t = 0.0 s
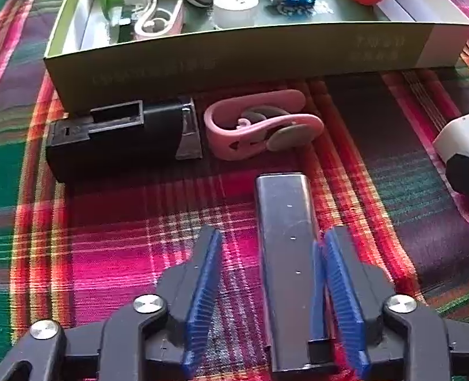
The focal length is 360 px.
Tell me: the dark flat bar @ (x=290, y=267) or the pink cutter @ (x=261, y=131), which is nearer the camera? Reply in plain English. Between the dark flat bar @ (x=290, y=267) and the pink cutter @ (x=261, y=131), the one more in the foreground is the dark flat bar.
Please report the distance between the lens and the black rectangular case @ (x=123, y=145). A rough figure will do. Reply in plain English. The depth of the black rectangular case @ (x=123, y=145) is 0.14 m.
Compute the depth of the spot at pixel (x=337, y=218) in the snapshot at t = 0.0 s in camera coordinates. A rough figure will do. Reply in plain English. The range from the camera to the spot at pixel (x=337, y=218) in the snapshot at t = 0.0 s is 0.14 m.
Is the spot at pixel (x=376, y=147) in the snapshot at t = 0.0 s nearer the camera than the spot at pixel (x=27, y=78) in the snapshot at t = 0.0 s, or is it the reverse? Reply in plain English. In the depth comparison of the spot at pixel (x=376, y=147) in the snapshot at t = 0.0 s and the spot at pixel (x=27, y=78) in the snapshot at t = 0.0 s, the closer one is the spot at pixel (x=376, y=147) in the snapshot at t = 0.0 s.
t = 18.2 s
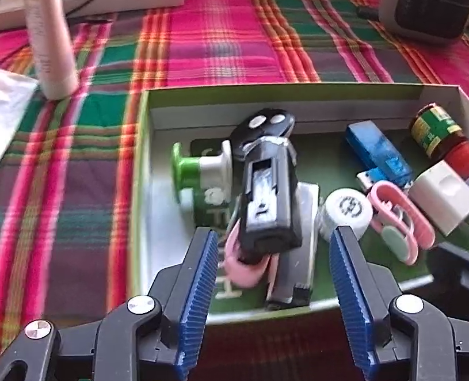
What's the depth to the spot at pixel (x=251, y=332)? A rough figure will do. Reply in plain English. Along the camera's viewing axis, the spot at pixel (x=251, y=332) is 0.15 m out.
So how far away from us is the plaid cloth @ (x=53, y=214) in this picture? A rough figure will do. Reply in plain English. The plaid cloth @ (x=53, y=214) sits 0.20 m from the camera.
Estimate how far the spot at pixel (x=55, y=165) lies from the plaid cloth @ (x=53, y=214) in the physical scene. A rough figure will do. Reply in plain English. The estimated distance from the spot at pixel (x=55, y=165) to the plaid cloth @ (x=53, y=214) is 0.04 m.
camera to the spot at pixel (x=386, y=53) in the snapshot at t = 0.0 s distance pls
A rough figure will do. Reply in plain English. Looking through the camera, the spot at pixel (x=386, y=53) in the snapshot at t = 0.0 s is about 0.17 m away.
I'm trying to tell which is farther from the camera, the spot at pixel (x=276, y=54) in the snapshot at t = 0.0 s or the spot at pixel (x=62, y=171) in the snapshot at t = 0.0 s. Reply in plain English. For the spot at pixel (x=276, y=54) in the snapshot at t = 0.0 s versus the spot at pixel (x=62, y=171) in the snapshot at t = 0.0 s, the deeper object is the spot at pixel (x=276, y=54) in the snapshot at t = 0.0 s.
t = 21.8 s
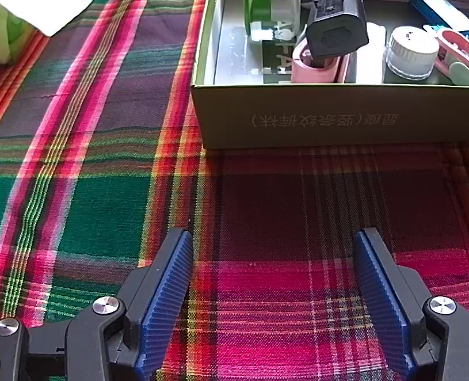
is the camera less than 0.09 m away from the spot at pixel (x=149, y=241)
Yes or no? No.
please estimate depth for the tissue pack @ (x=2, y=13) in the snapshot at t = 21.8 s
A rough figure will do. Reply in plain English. Measured from the camera, the tissue pack @ (x=2, y=13) in the snapshot at t = 21.8 s is 0.18 m away.
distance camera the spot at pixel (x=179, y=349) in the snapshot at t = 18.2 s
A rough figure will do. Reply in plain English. The distance between the lens and the spot at pixel (x=179, y=349) in the snapshot at t = 18.2 s is 0.08 m.
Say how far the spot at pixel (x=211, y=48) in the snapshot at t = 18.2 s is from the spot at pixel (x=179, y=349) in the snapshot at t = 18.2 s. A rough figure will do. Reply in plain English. The direct distance between the spot at pixel (x=211, y=48) in the snapshot at t = 18.2 s and the spot at pixel (x=179, y=349) in the snapshot at t = 18.2 s works out to 0.29 m.
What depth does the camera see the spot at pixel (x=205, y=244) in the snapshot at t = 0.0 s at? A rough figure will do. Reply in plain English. From where the picture was taken, the spot at pixel (x=205, y=244) in the snapshot at t = 0.0 s is about 0.11 m away.
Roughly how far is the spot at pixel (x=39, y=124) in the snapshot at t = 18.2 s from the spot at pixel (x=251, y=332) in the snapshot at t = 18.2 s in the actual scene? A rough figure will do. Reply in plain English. The Euclidean distance from the spot at pixel (x=39, y=124) in the snapshot at t = 18.2 s to the spot at pixel (x=251, y=332) in the snapshot at t = 18.2 s measures 0.21 m.
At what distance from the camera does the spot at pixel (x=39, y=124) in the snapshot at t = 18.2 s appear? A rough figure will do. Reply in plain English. The estimated depth of the spot at pixel (x=39, y=124) in the snapshot at t = 18.2 s from the camera is 0.24 m.
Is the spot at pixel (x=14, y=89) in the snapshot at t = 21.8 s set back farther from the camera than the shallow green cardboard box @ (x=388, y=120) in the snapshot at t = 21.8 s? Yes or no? Yes.
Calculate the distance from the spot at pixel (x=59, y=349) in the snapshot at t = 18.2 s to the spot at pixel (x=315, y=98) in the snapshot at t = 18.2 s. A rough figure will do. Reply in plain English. The distance separating the spot at pixel (x=59, y=349) in the snapshot at t = 18.2 s and the spot at pixel (x=315, y=98) in the snapshot at t = 18.2 s is roughly 0.21 m.
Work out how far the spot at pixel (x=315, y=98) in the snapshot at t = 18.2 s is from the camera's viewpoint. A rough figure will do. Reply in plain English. In camera coordinates, the spot at pixel (x=315, y=98) in the snapshot at t = 18.2 s has a depth of 0.23 m.
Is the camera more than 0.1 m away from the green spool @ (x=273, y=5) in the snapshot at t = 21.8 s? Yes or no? Yes.
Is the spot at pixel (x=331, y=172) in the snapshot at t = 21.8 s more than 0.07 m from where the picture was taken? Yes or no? Yes.
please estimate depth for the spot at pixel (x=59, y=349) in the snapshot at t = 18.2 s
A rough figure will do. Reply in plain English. In camera coordinates, the spot at pixel (x=59, y=349) in the snapshot at t = 18.2 s has a depth of 0.07 m.
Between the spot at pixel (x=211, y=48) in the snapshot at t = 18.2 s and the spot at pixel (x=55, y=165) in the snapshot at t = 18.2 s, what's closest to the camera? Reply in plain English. Looking at the spot at pixel (x=211, y=48) in the snapshot at t = 18.2 s and the spot at pixel (x=55, y=165) in the snapshot at t = 18.2 s, the camera sits closer to the spot at pixel (x=55, y=165) in the snapshot at t = 18.2 s.
